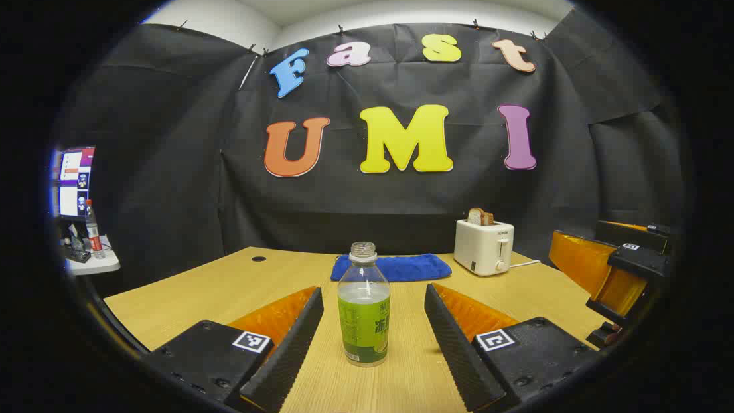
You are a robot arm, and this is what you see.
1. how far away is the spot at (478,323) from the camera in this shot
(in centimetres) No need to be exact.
9
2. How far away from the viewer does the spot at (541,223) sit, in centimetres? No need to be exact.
63
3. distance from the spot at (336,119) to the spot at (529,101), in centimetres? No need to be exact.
88
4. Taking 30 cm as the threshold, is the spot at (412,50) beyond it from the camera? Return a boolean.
True
